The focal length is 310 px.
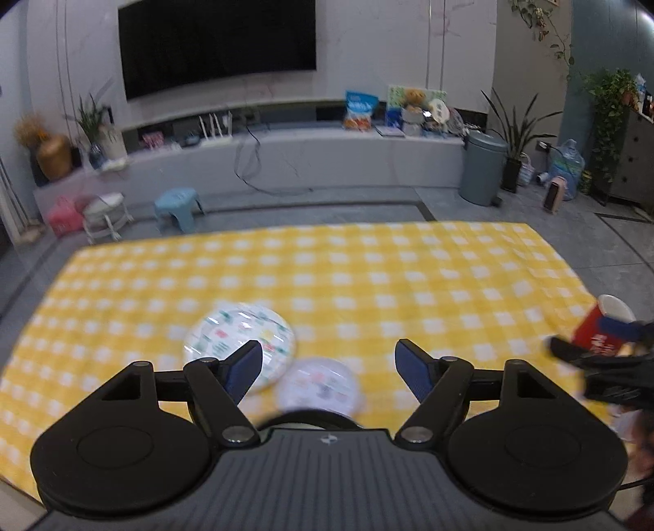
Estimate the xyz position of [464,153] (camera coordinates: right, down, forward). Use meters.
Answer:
(0.848, -0.741, 1.669)

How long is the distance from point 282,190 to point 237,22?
3.598ft

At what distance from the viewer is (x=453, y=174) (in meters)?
1.767

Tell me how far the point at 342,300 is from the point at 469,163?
61.30 inches

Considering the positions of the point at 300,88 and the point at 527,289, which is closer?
the point at 527,289

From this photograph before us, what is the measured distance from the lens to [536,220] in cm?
155.1

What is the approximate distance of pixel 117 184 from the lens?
5.300ft

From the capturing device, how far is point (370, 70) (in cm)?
157.2

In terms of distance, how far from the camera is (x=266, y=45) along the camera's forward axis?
4.450 feet

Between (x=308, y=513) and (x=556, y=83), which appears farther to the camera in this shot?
(x=556, y=83)

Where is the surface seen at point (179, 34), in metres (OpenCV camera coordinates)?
(-0.881, -1.404, 1.220)

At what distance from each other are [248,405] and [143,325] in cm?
24.0

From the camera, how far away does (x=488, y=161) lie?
59.10 inches

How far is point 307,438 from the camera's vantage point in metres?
0.059

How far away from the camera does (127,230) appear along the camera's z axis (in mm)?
1484

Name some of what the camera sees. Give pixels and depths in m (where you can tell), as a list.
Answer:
- grey bin (482, 168): 1.543 m
- yellow checked tablecloth (368, 278): 0.520 m
- blue stool (178, 206): 1.375 m
- patterned paper plate (239, 339)

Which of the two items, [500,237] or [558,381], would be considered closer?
[558,381]

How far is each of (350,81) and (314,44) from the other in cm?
33.7
